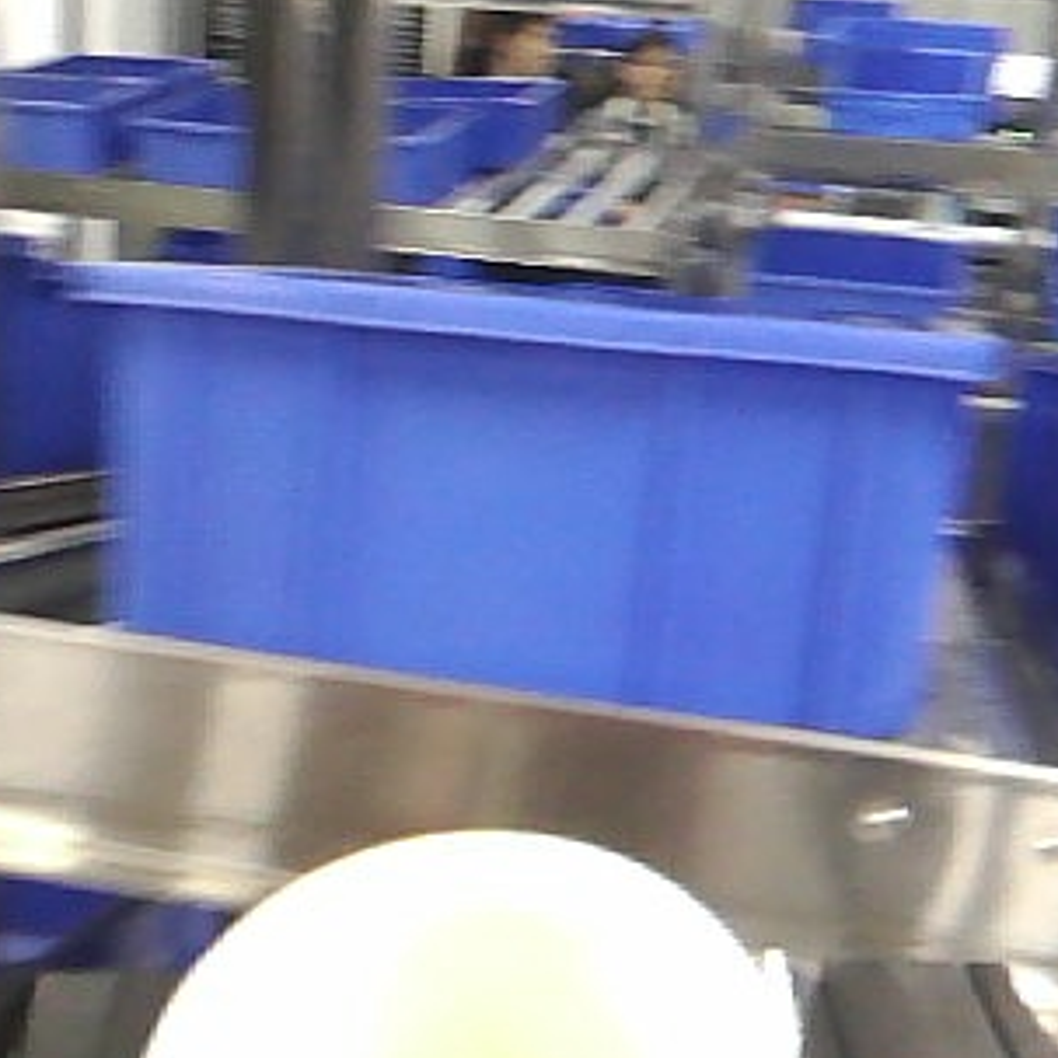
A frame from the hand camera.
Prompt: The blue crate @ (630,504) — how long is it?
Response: Approximately 0.320 m

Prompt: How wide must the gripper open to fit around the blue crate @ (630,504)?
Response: Approximately 0.140 m

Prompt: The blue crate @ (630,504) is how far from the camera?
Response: Approximately 0.631 m

